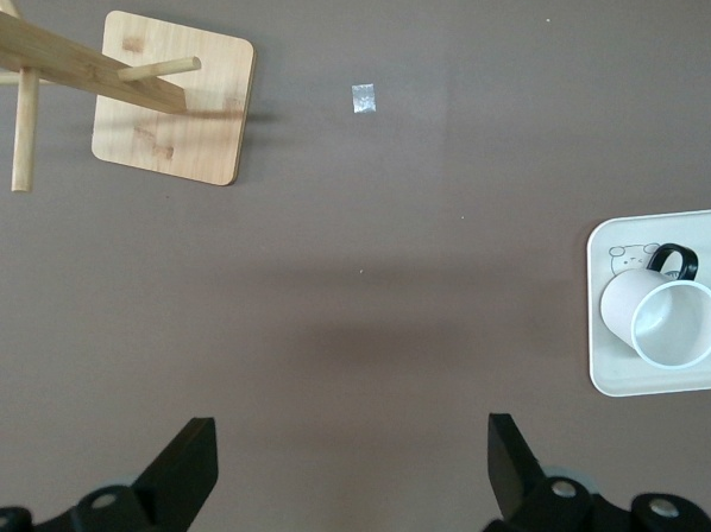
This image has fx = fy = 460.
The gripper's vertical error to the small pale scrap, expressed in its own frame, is 8.0 in up.
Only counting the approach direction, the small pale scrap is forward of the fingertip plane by 14.4 in.
